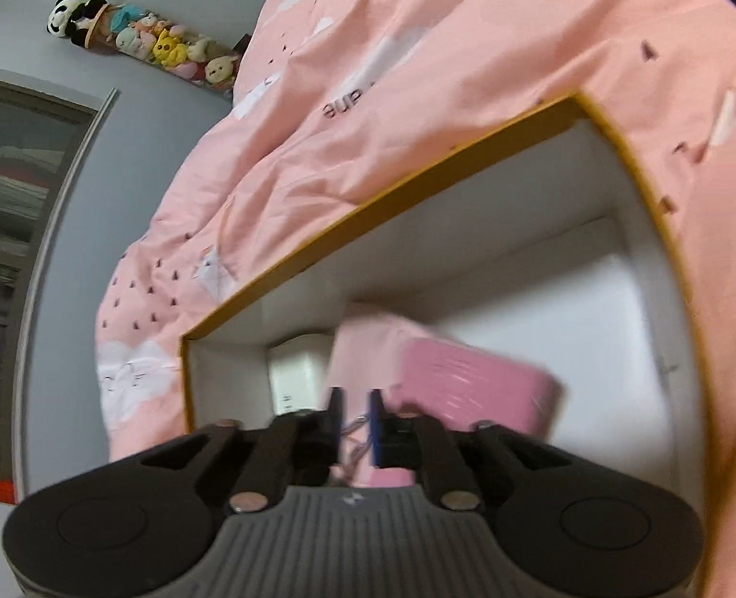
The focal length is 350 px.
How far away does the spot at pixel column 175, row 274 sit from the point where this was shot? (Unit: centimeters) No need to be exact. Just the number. 43
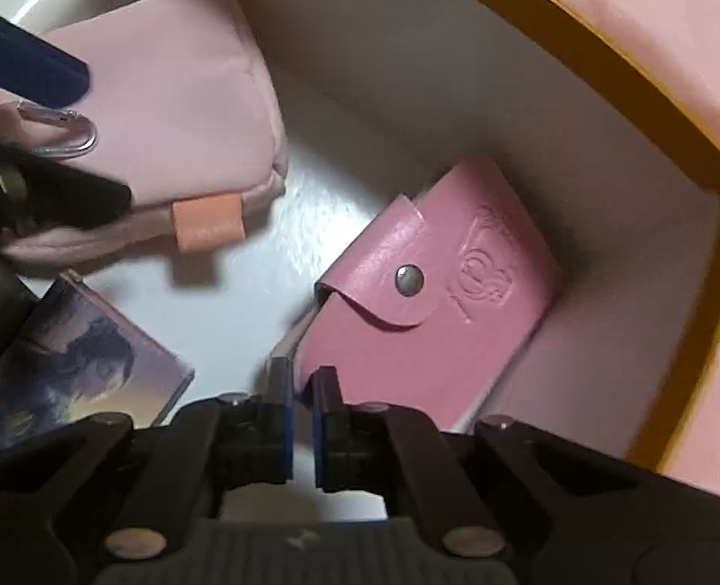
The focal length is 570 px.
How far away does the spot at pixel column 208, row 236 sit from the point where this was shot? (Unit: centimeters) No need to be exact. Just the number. 17
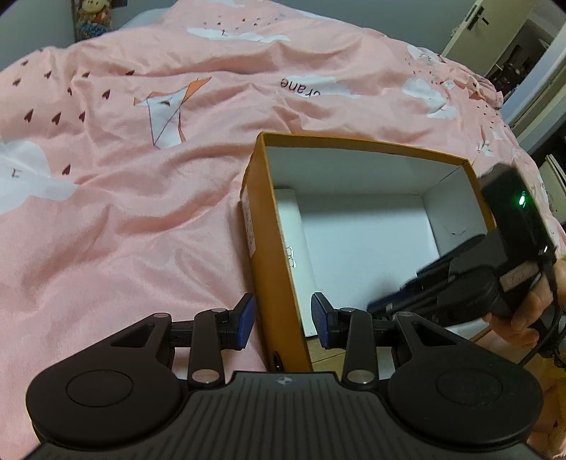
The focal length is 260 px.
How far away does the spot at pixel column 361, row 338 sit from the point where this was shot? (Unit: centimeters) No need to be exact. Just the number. 8
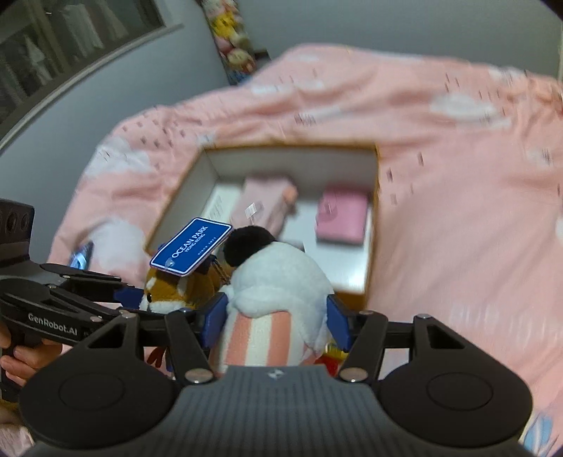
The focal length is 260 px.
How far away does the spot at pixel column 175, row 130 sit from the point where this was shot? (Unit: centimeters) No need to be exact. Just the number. 59
